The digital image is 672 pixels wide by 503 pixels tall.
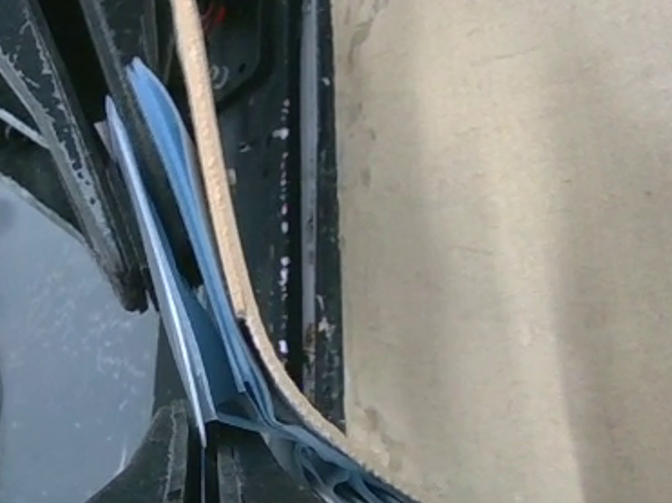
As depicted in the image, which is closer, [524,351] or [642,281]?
[642,281]

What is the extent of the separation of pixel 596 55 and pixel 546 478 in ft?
0.43

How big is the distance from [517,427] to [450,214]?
8.2 centimetres

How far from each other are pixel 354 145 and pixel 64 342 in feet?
0.98

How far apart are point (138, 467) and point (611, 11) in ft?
0.74

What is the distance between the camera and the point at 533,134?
0.904ft

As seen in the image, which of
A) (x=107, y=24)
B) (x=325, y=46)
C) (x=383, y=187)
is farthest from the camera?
(x=325, y=46)

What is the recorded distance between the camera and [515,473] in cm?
24.9

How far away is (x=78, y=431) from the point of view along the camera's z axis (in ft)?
1.60

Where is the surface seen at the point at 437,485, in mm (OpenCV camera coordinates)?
(33, 78, 270)

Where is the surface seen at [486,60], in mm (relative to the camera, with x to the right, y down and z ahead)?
(54, -71, 302)

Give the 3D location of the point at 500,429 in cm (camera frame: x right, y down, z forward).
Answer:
(5.0, 5.6, 25.7)

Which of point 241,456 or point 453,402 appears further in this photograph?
point 453,402

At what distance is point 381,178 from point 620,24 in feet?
0.36

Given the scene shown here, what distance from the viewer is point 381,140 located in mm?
339

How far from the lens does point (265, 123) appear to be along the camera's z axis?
40.8 centimetres

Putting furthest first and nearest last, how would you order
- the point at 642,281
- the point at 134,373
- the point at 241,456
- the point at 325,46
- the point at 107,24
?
the point at 134,373
the point at 325,46
the point at 642,281
the point at 107,24
the point at 241,456

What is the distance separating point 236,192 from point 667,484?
10.20 inches

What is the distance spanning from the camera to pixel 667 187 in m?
0.23

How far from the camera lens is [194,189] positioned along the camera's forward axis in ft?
0.44

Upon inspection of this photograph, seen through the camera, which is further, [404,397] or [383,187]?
[383,187]

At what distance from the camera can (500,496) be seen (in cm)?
25.1

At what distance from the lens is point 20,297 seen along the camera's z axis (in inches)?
25.38
